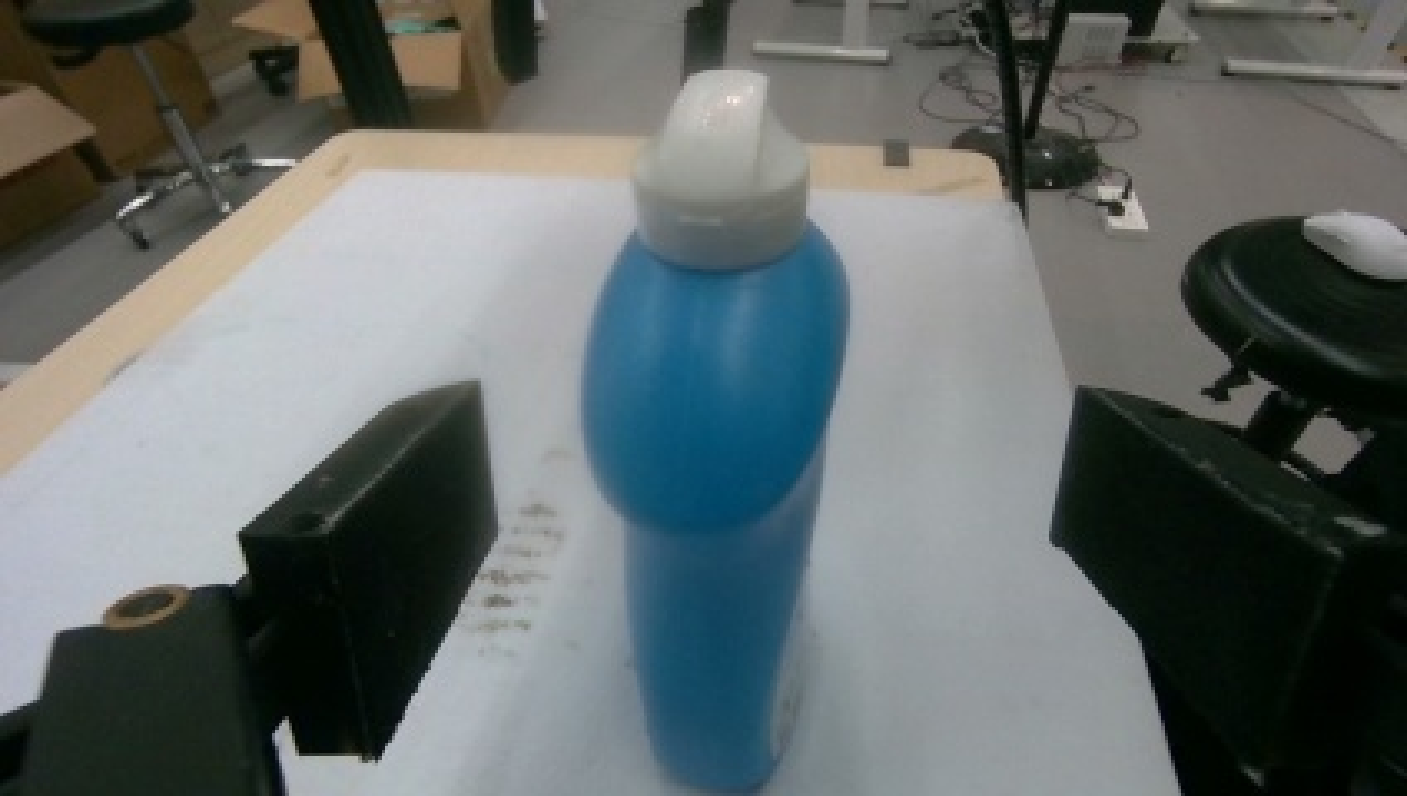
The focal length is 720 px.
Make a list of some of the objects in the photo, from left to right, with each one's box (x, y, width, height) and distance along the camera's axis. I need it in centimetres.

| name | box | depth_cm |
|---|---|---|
| cardboard box | [0, 83, 100, 162] | 207.2 |
| cardboard box | [0, 0, 219, 179] | 224.0 |
| cardboard box | [236, 0, 272, 129] | 228.3 |
| blue bottle | [581, 70, 269, 723] | 12.8 |
| white power strip | [1098, 186, 50, 53] | 161.0 |
| black round stool | [1181, 216, 226, 245] | 65.6 |

